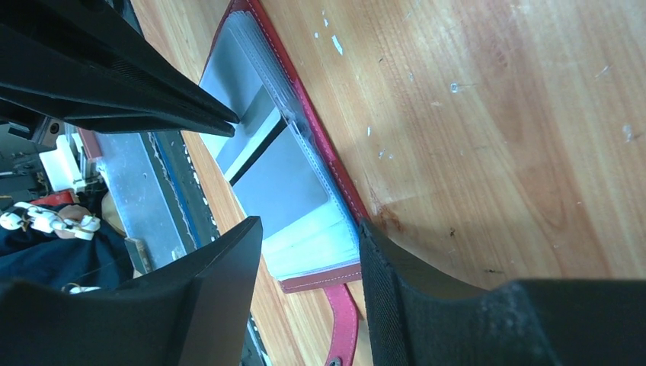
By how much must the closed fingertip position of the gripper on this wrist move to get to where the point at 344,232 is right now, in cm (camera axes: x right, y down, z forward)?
(1.8, 0.4, 0.5)

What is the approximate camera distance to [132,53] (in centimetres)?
13.8

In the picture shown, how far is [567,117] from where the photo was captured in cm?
8.5

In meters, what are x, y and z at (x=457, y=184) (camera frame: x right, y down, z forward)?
(0.048, 0.001, 0.114)

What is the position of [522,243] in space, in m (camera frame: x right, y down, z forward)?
(0.065, 0.020, 0.103)

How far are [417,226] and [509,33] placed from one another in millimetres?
74

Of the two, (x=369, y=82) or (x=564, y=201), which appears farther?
(x=369, y=82)

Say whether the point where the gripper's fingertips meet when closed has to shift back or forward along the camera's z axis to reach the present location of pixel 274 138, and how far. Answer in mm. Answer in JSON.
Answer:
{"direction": "forward", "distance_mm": 19}

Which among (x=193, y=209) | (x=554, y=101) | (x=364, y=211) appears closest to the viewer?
(x=554, y=101)

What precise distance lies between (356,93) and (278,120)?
0.044 m

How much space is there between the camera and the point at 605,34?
76mm

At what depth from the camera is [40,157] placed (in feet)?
2.794

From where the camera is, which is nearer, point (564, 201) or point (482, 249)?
point (564, 201)

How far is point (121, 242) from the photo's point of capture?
0.971 m

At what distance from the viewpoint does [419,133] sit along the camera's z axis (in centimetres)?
12.0

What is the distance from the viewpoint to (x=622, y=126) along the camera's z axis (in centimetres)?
7.8

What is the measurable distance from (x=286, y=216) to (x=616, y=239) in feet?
0.456

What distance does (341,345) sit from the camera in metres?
0.174

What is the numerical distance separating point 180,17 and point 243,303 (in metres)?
0.212

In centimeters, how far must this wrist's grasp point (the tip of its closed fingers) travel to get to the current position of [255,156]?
5.9

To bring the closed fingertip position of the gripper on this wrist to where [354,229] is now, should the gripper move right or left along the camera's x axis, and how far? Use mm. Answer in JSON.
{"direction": "right", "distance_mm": 22}

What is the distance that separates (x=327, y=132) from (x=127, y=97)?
89mm

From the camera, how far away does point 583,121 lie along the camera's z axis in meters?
0.083

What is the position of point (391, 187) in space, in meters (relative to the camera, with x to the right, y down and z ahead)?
(0.030, 0.003, 0.137)

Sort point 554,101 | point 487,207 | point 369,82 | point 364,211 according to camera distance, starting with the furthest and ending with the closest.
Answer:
point 364,211, point 369,82, point 487,207, point 554,101

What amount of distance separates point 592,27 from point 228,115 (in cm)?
15.1

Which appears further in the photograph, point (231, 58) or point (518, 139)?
point (231, 58)
